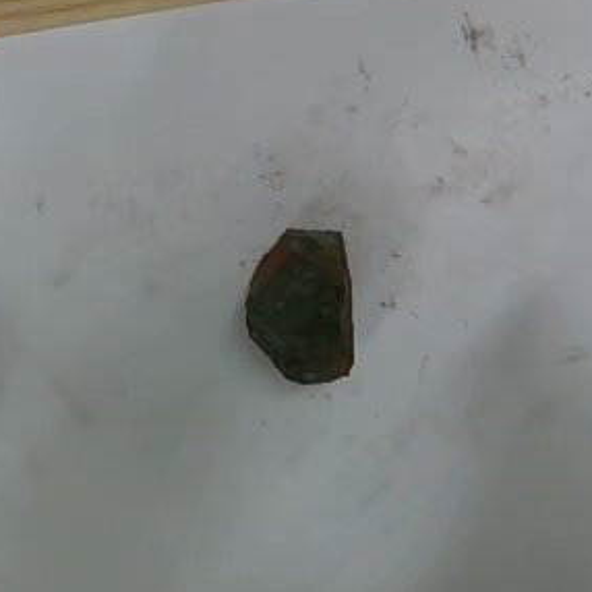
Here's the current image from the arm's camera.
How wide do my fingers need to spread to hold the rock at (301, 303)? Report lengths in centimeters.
1.8 centimeters
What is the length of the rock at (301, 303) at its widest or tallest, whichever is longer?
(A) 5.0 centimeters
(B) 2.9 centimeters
(B) 2.9 centimeters
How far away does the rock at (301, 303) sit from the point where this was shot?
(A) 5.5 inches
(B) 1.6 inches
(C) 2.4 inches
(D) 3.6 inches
(A) 5.5 inches
